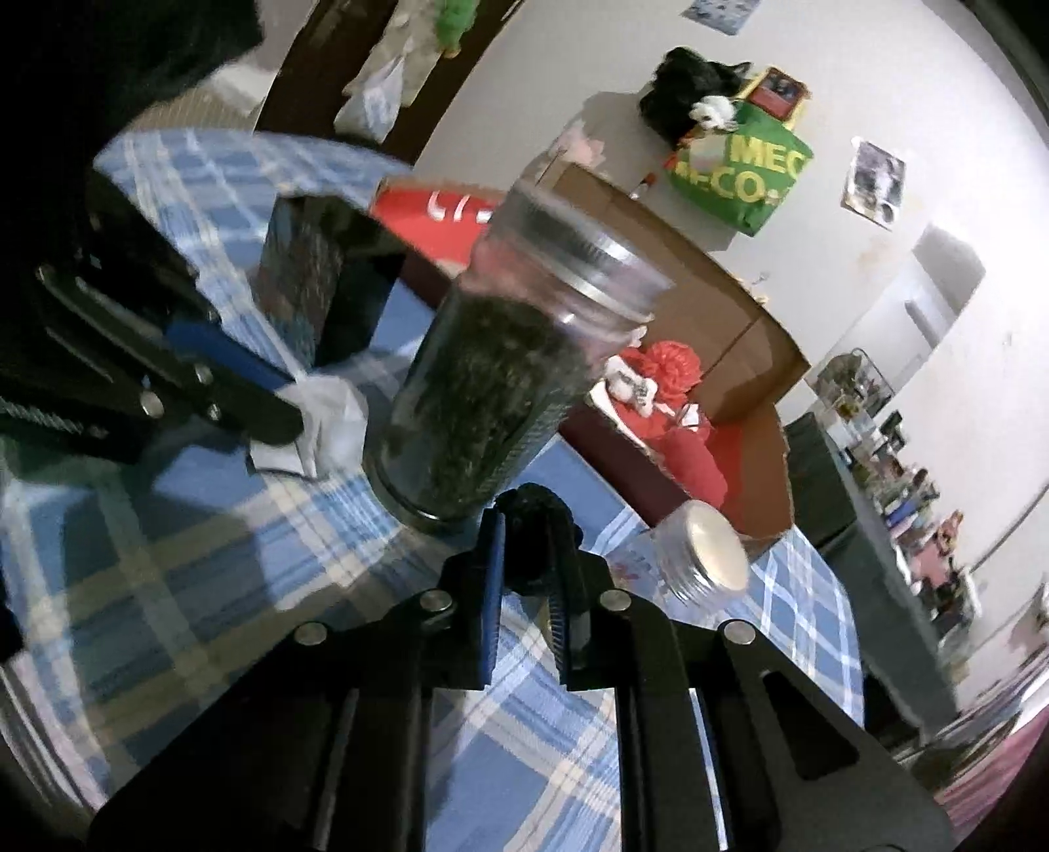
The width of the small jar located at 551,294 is 2 in.
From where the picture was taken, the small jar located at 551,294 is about 4 in away.
